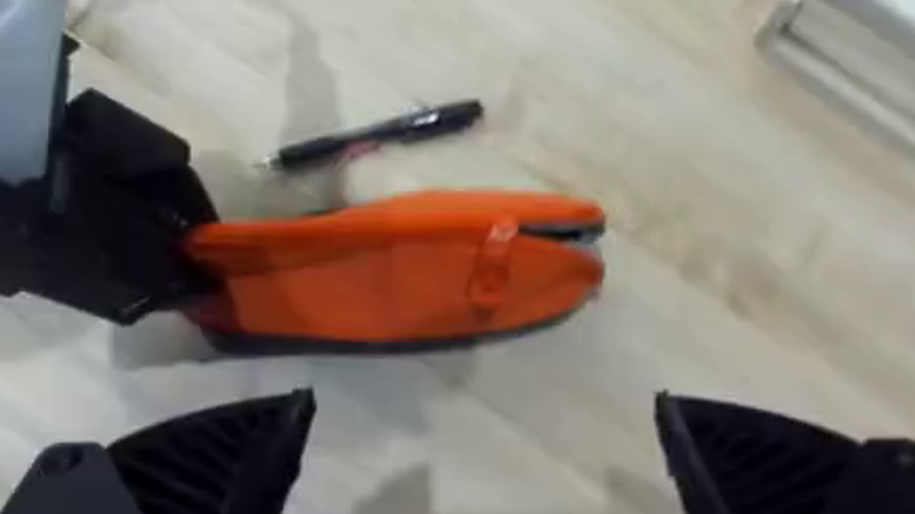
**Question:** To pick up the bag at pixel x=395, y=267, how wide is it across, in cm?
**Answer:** 7.9 cm

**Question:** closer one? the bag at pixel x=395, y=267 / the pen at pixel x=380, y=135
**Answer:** The bag

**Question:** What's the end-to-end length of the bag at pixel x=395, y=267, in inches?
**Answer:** 7.6 in

